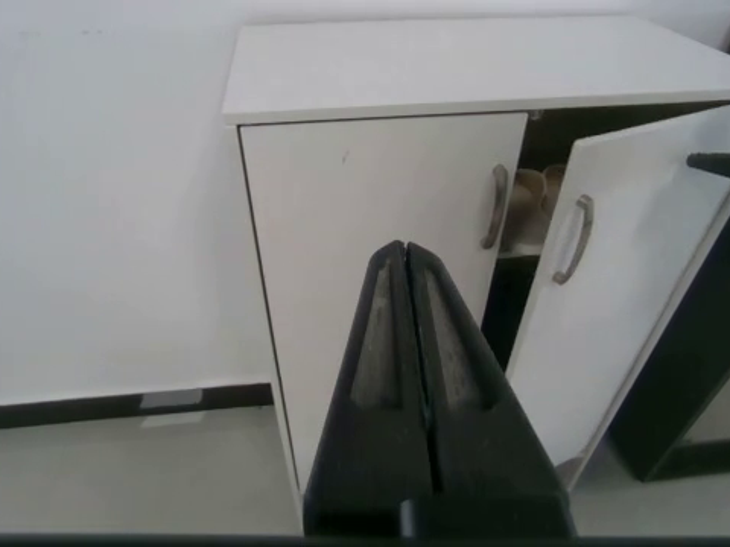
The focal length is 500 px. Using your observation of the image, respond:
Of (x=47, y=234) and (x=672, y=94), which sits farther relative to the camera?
(x=47, y=234)

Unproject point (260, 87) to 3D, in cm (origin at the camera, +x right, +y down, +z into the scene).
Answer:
(-9.9, -17.7, 47.2)

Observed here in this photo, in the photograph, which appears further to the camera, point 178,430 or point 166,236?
point 178,430

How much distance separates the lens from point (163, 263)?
2.773 feet

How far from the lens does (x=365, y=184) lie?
0.489 m

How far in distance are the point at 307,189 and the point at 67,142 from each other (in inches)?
17.11

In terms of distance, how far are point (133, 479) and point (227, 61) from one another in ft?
2.640

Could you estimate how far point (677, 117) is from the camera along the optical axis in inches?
19.70

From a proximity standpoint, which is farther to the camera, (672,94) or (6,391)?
(6,391)

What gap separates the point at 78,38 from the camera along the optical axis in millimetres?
618

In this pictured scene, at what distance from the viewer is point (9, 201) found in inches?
28.98

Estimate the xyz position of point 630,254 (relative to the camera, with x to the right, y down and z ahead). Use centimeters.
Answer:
(32.4, -2.3, 60.0)

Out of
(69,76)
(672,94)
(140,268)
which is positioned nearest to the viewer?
(672,94)

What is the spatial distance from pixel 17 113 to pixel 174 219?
24.7cm

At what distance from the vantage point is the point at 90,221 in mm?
775

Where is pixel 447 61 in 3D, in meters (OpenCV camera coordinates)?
(0.090, -0.230, 0.537)

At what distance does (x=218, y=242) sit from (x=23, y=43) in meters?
0.370

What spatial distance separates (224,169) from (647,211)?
0.580 m

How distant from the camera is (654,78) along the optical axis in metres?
0.511

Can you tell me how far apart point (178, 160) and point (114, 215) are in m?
0.145

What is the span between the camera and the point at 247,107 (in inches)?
17.01

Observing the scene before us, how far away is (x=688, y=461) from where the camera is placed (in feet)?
3.268

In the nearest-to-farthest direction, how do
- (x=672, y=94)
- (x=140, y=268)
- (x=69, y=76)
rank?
(x=672, y=94) → (x=69, y=76) → (x=140, y=268)
